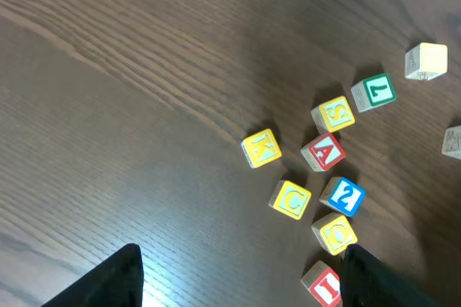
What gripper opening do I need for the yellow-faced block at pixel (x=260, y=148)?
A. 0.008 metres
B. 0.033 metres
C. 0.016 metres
B

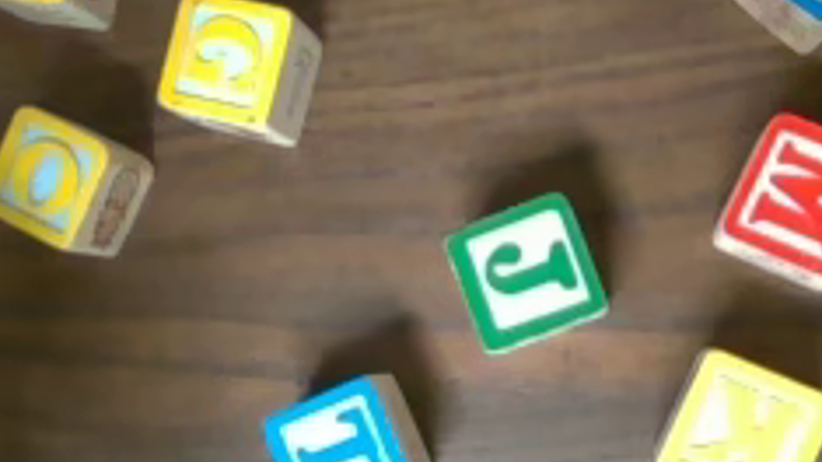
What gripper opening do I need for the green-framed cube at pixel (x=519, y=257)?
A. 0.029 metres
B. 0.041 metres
A

